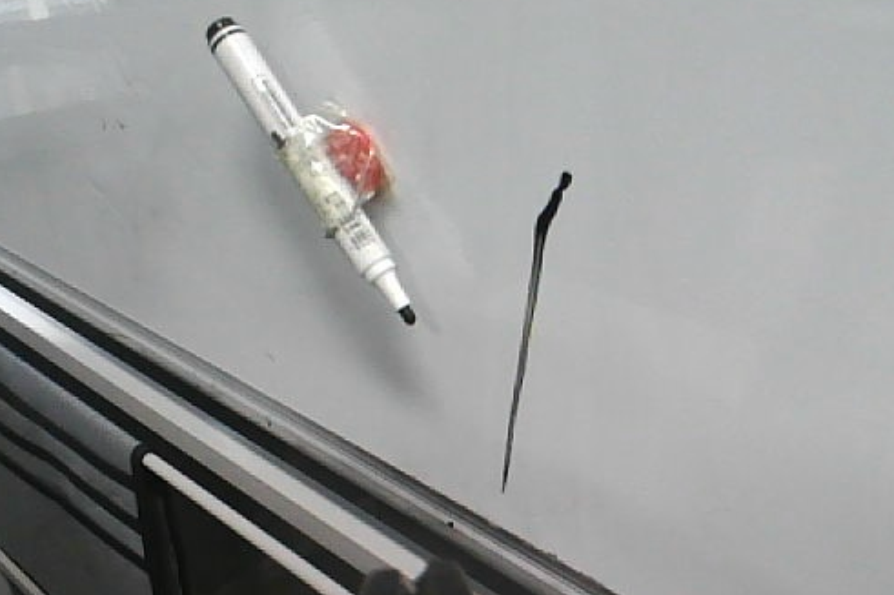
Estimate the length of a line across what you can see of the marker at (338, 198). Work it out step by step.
True span: about 13.4 cm
Edges: (224, 18), (415, 319)
Apparent span = sqrt((415 - 224)^2 + (319 - 18)^2) = 356 px
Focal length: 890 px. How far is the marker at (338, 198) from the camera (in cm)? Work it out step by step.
Depth = focal length * true span / apparent span = 890 * 13.4 / 356 = 33.5 cm
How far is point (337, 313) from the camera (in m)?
0.388
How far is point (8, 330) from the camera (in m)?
0.676
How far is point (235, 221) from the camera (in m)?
0.416
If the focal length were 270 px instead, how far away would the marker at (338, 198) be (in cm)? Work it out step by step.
Depth = focal length * true span / apparent span = 270 * 13.4 / 356 = 10.2 cm
